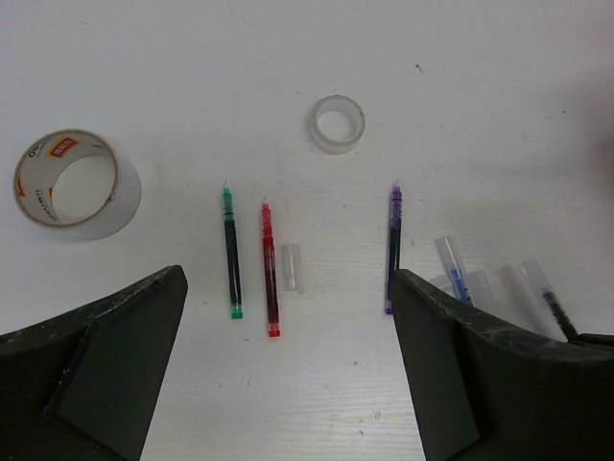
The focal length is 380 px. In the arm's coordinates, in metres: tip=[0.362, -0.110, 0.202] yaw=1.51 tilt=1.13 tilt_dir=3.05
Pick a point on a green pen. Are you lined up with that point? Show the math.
Green pen: pixel (228, 216)
Going straight down, the gripper lands at: (279, 303)
Offset right in the picture ≈ -0.047 m
Offset up in the picture ≈ 0.074 m
Picture right, in the arm's axes = (cos(yaw), sin(yaw)) = (cos(1.51), sin(1.51)) = (0.061, 0.998)
Picture up, in the arm's axes = (-sin(yaw), cos(yaw)) = (-0.998, 0.061)
Move = offset right × picture right + offset up × picture up = -0.047 × (0.061, 0.998) + 0.074 × (-0.998, 0.061) = (-0.077, -0.042) m
New position = tip + move = (0.362, -0.110) + (-0.077, -0.042) = (0.285, -0.152) m
Distance to move = √((-0.077)² + (-0.042)²) = 0.088 m
Lined up (within 0.02 m)? 0.088 ≥ 0.02, so no
